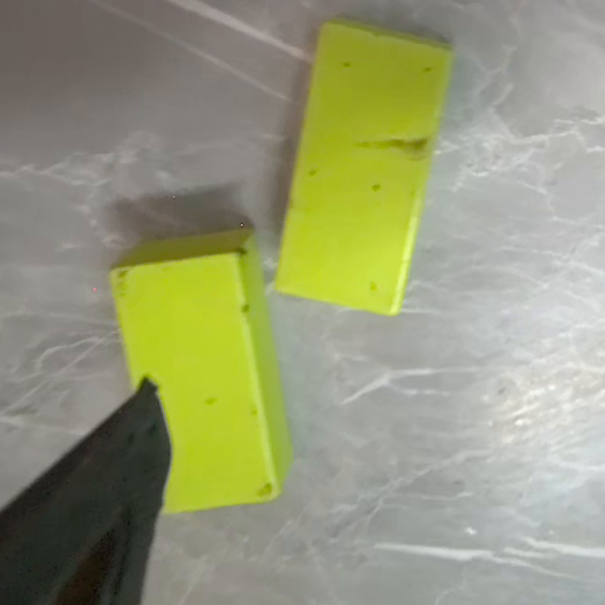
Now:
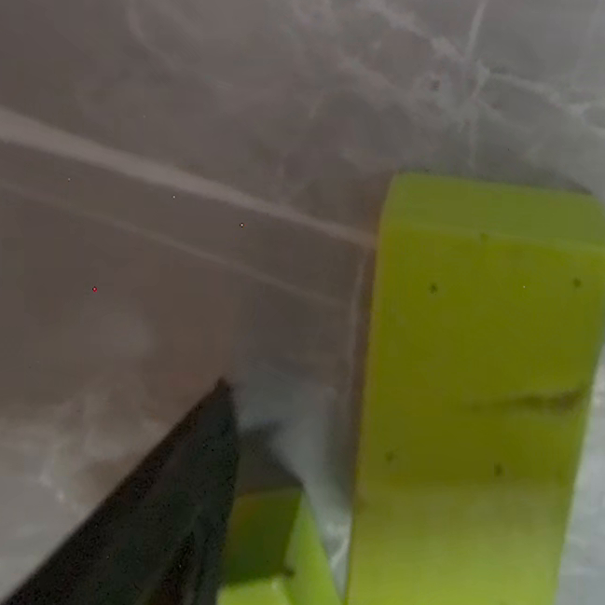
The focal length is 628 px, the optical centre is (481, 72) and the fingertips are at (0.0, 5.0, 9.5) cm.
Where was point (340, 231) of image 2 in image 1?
[297, 53]
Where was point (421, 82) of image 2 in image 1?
out of view
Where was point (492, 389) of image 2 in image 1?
[375, 132]
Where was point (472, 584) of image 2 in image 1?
[354, 266]
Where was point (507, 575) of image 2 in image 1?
[376, 261]
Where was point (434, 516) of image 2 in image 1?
[335, 217]
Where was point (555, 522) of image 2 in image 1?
[406, 225]
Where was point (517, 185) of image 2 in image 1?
[405, 33]
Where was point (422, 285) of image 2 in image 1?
[339, 62]
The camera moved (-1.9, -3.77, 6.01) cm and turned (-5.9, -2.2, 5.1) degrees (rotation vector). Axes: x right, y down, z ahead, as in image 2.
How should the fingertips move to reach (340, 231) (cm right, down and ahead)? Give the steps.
Same point in image 1: (297, 53)
Lens distortion: small
With the camera's turn undone = (297, 53) rotated by (5.9, 2.2, -5.1) degrees = (318, 4)
Shift in y = 4 - 231 = -227 px
Pixels from centre = 4 - 72 = -68 px
Depth = (focal length · move down - pixels from centre · move ahead) / shift = (628 · (-3.77) - (-68) · 6.01) / (-227) = (-2367.56 - (-408.68)) / (-227) = -1958.88 / (-227) = 8.6 cm
Right of the camera = (x - centre x) · depth / focal length = (340 - 481) · 8.6 / 628 = -1.9 cm
Down from the camera = (y - centre y) · depth / focal length = (231 - 72) · 8.6 / 628 = 2.2 cm
From the fingertips = (right, down, depth) - fingertips = (-1.9, 2.2, 8.6) - (0.0, 5.0, 9.5) = (-1.9, -2.8, -0.9) cm
Between the fingers? no
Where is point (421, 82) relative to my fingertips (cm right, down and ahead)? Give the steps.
Same point in image 1: out of view, so can't triangulate
Depth by eye ≈ 8.6 cm
Right of the camera = (x - centre x) · depth / focal length = (421 - 481) · 8.6 / 628 = -0.8 cm
Down from the camera = (y - centre y) · depth / focal length = (82 - 72) · 8.6 / 628 = 0.1 cm
From the fingertips = (right, down, depth) - fingertips = (-0.8, 0.1, 8.6) - (0.0, 5.0, 9.5) = (-0.8, -4.9, -0.9) cm
Between the fingers? no
